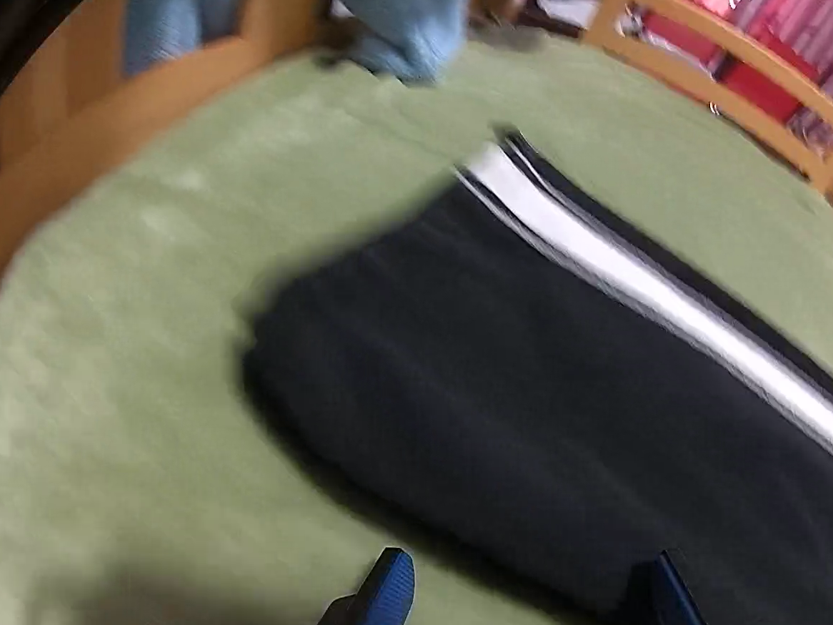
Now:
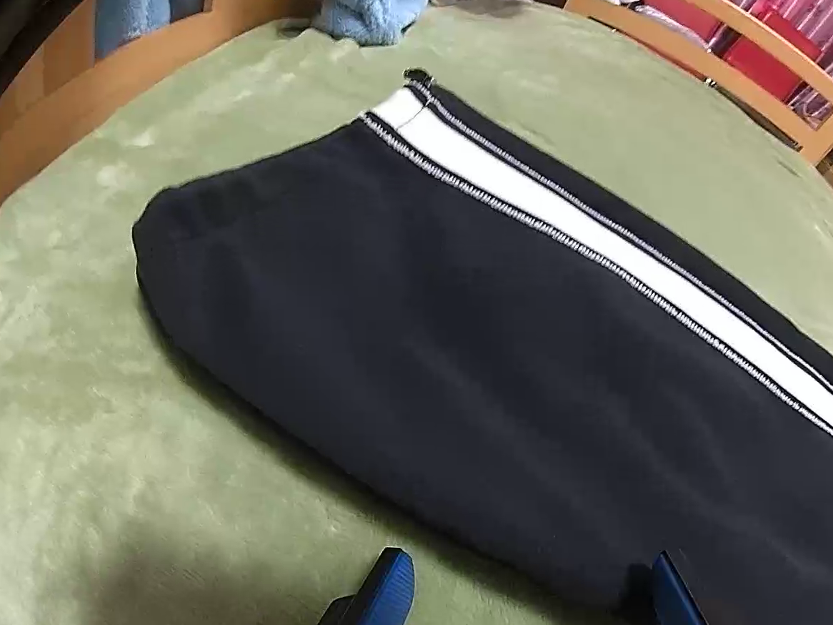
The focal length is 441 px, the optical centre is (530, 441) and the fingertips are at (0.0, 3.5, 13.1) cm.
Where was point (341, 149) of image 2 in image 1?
[454, 223]
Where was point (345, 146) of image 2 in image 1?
[458, 221]
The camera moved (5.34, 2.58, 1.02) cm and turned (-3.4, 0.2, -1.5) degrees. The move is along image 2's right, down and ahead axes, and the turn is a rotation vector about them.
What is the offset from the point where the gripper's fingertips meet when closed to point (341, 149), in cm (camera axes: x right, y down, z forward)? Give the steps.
Same point in image 1: (454, 223)
Lens distortion: too large to triangulate
Estimated depth ≈ 17.3 cm
Right of the camera ≈ -9.6 cm
Down from the camera ≈ -14.9 cm
From the fingertips = (right, down, depth) - fingertips = (-9.6, -14.9, 17.3) - (0.0, 3.5, 13.1) = (-9.6, -18.4, 4.2) cm
Between the fingers? no
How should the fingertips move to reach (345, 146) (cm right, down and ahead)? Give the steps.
Same point in image 1: (458, 221)
Lens distortion: too large to triangulate
Estimated depth ≈ 17.4 cm
Right of the camera ≈ -9.5 cm
Down from the camera ≈ -15.0 cm
From the fingertips = (right, down, depth) - fingertips = (-9.5, -15.0, 17.4) - (0.0, 3.5, 13.1) = (-9.5, -18.5, 4.3) cm
Between the fingers? no
